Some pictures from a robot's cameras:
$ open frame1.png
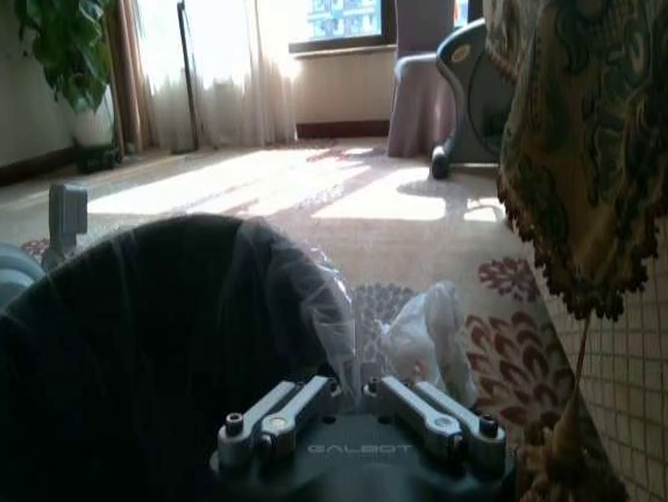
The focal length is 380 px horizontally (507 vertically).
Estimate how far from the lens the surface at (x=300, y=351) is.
22.2cm
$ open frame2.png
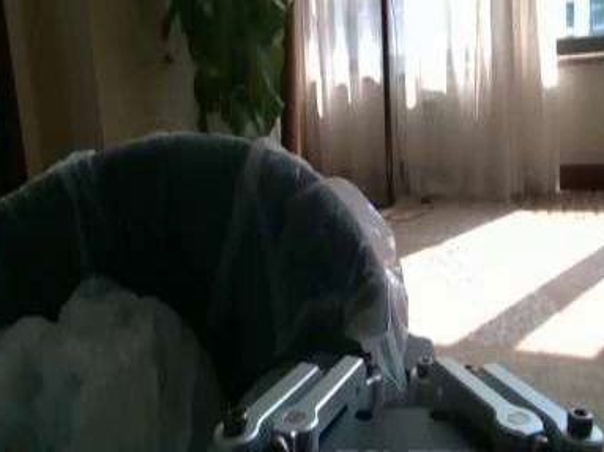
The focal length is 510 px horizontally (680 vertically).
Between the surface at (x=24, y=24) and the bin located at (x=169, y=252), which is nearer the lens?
The bin located at (x=169, y=252)
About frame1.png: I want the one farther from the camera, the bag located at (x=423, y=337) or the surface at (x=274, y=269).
The bag located at (x=423, y=337)
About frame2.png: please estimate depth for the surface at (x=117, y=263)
25.9cm
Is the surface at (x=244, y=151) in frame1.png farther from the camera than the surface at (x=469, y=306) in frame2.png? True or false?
True
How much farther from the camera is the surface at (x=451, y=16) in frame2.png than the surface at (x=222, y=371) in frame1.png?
212.1cm
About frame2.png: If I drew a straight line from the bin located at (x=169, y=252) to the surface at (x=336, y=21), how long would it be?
258.7cm
